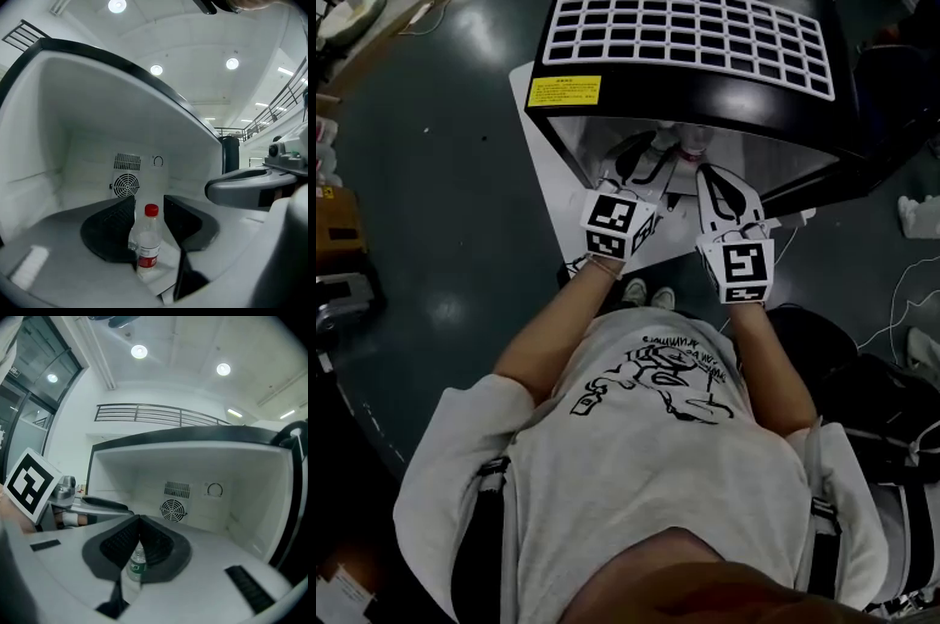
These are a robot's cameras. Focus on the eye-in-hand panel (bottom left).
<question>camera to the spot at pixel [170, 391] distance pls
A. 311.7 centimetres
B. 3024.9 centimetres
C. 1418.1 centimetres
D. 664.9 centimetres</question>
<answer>A. 311.7 centimetres</answer>
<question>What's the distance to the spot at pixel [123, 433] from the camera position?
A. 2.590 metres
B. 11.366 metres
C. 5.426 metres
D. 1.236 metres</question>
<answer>A. 2.590 metres</answer>
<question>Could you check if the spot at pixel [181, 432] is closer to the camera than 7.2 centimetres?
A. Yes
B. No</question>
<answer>B. No</answer>
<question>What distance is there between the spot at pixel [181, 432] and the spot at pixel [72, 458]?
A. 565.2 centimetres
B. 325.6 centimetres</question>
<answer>B. 325.6 centimetres</answer>
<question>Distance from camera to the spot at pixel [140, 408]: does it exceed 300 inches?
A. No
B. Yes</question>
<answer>A. No</answer>
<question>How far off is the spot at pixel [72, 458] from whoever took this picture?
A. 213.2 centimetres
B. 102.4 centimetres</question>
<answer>A. 213.2 centimetres</answer>
